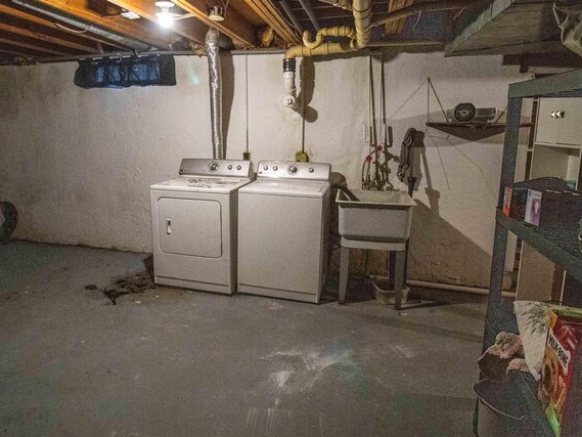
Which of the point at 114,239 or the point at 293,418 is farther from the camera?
the point at 114,239

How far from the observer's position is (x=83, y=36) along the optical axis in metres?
3.39

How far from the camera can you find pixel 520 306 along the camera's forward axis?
157 cm

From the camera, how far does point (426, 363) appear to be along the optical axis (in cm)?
248

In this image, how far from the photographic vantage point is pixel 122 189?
4435mm

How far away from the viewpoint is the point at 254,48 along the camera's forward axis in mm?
3746

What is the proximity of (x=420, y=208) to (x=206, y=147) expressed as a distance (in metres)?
2.19

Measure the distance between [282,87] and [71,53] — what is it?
237 centimetres

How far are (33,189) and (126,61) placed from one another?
2.08 meters

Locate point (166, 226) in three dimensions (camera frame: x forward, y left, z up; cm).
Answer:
(344, 109, -7)

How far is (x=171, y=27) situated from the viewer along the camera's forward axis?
2.97 metres

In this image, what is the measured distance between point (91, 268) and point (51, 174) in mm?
1466

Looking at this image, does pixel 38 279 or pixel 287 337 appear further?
pixel 38 279

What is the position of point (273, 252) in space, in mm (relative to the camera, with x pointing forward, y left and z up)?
(3285, 145, -278)

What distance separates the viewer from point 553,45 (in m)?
2.51

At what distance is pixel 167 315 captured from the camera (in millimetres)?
3050

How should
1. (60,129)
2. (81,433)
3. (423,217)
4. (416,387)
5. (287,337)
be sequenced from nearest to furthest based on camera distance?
(81,433), (416,387), (287,337), (423,217), (60,129)

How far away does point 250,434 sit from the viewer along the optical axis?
189 cm

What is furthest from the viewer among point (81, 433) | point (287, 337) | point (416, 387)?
point (287, 337)

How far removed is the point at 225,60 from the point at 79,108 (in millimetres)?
1829

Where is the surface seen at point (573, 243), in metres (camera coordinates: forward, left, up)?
(1.21, -0.84, -0.07)

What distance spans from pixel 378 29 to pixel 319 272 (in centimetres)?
227

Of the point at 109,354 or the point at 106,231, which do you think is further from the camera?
the point at 106,231
